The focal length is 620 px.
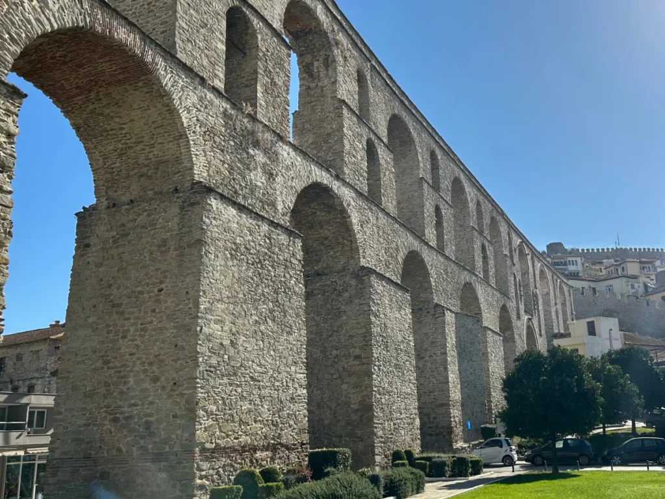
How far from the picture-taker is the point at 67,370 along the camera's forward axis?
12.0m

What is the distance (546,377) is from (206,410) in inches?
514

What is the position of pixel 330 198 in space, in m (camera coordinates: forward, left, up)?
(18.03, 0.07, 1.48)

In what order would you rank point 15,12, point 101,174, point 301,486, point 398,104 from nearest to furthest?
point 15,12, point 301,486, point 101,174, point 398,104

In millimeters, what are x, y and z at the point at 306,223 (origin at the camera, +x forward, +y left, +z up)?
(18750, 772, 792)

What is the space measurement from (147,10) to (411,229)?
13.7 m

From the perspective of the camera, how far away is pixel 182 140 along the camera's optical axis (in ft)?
39.6

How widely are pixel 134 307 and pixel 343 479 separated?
5057mm

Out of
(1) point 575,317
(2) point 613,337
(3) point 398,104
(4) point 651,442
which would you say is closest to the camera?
(4) point 651,442

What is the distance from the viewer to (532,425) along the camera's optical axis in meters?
19.8

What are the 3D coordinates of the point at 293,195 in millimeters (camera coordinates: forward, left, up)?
(15352, 968, 1337)

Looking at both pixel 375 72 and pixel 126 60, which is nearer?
pixel 126 60

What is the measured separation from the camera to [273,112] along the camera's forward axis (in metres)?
15.5

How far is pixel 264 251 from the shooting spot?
13.4 meters

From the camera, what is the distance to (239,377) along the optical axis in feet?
39.2

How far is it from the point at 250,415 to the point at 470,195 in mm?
24515

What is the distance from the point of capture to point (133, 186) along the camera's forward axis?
1255cm

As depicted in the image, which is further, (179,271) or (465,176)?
(465,176)

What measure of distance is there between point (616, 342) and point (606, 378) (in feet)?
92.6

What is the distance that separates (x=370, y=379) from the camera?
56.9 ft

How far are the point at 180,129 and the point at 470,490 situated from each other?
10490 millimetres

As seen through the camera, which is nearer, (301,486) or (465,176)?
(301,486)

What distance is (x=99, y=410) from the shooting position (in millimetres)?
11477
